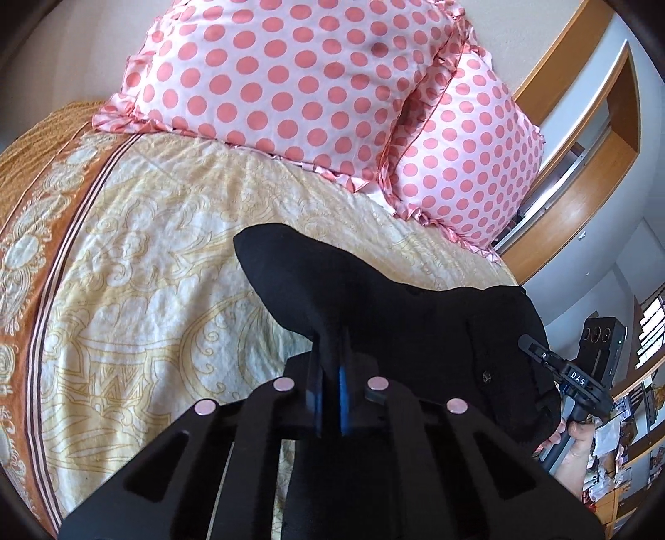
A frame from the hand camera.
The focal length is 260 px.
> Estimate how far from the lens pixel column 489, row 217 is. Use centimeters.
48.7 cm
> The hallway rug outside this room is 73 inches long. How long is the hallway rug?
The hallway rug is 73 inches long.
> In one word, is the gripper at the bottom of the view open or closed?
Closed
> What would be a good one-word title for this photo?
Bedroom
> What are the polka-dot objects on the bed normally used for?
They are pillows, normally used for resting your head on while sleeping or lounging.
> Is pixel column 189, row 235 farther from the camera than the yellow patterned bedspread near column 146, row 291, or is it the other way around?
pixel column 189, row 235
